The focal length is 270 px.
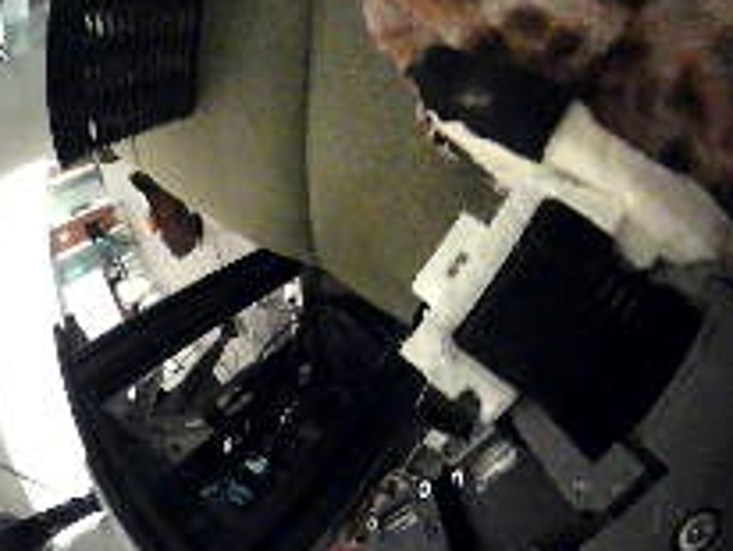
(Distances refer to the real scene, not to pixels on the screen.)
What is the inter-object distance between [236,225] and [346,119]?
20.5 centimetres

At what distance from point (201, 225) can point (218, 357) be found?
3.681ft

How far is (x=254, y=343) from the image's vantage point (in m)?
1.879

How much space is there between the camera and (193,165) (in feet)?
0.905

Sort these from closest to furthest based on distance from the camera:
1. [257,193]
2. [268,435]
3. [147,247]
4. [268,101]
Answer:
1. [268,101]
2. [257,193]
3. [268,435]
4. [147,247]

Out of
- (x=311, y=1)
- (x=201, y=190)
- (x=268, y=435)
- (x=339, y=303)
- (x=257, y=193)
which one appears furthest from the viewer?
(x=268, y=435)

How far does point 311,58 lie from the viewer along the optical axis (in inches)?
5.13

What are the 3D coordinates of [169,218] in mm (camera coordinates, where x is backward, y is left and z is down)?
(-1025, 889, -230)

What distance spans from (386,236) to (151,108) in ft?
0.787

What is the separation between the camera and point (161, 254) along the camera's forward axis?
272.6cm

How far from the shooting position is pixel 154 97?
0.546 ft

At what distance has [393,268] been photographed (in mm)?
179

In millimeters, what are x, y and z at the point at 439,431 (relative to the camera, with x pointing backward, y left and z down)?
(-419, -120, 271)

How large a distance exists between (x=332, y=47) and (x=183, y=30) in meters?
0.168

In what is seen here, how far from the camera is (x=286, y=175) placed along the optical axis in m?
0.193

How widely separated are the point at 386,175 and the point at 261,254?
27.7 centimetres

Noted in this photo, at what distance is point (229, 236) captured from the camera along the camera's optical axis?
54.45 inches

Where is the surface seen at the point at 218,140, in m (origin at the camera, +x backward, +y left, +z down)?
(-0.219, 0.144, -0.126)

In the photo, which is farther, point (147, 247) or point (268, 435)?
point (147, 247)

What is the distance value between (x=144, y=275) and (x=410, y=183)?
236.07 inches

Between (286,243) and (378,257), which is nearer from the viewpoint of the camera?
(378,257)

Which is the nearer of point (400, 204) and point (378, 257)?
point (400, 204)

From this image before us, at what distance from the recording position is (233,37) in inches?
5.80
